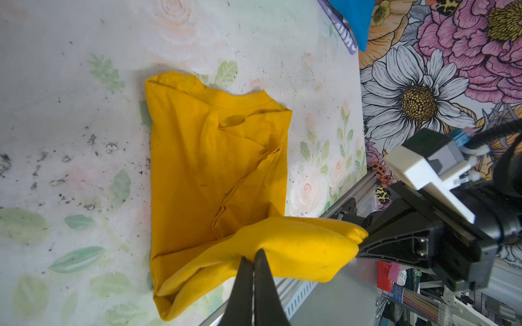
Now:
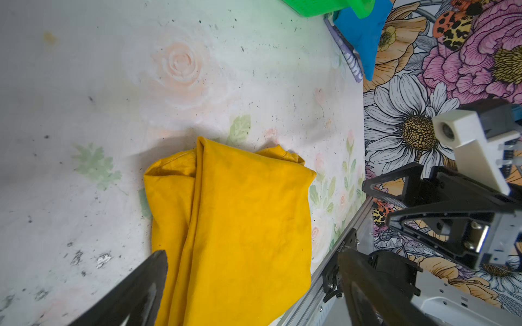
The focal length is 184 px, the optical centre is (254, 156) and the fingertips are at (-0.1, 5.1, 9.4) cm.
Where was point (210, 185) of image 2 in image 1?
[199, 107]
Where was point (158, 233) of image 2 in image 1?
[156, 133]
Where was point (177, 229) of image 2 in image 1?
[171, 133]
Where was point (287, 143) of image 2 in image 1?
[274, 95]
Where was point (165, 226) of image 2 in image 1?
[161, 130]
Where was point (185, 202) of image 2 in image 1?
[177, 112]
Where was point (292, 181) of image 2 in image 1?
[277, 123]
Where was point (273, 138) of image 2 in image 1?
[260, 87]
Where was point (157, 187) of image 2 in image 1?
[154, 93]
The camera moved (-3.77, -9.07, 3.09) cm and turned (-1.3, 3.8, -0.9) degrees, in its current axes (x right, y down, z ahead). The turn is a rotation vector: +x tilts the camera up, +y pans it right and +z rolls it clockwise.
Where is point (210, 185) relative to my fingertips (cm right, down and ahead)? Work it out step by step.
In image 1: (199, 107)
Lens distortion: small
Without the rotation = (199, 107) rotated by (1.3, -3.8, 0.9) degrees = (186, 100)
Shift in y = 100 − 185 = -85 px
Pixels from centre = 100 − 156 = -56 px
Depth = (focal length × move down − pixels from centre × move ahead) ÷ shift = (184 × (-9.07) − (-56) × 3.09) ÷ (-85) = (-1668.88 − (-173.04)) ÷ (-85) = -1495.84 ÷ (-85) = 17.6 cm
Right of the camera ≈ -4.3 cm
Down from the camera ≈ 2.6 cm
Offset = (right, down, depth) − fingertips = (-4.3, 2.6, 17.6) − (-0.1, 5.1, 9.4) = (-4.2, -2.5, 8.2) cm
Between the fingers? no
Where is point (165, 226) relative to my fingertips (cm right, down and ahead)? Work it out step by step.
In image 1: (161, 130)
Lens distortion: small
Without the rotation = (161, 130) rotated by (1.3, -3.8, 0.9) degrees = (145, 123)
Shift in y = 123 − 226 = -103 px
Pixels from centre = 123 − 156 = -33 px
Depth = (focal length × move down − pixels from centre × move ahead) ÷ shift = (184 × (-9.07) − (-33) × 3.09) ÷ (-103) = (-1668.88 − (-101.97)) ÷ (-103) = -1566.91 ÷ (-103) = 15.2 cm
Right of the camera ≈ -7.4 cm
Down from the camera ≈ 5.4 cm
Offset = (right, down, depth) − fingertips = (-7.4, 5.4, 15.2) − (-0.1, 5.1, 9.4) = (-7.3, 0.3, 5.8) cm
Between the fingers? no
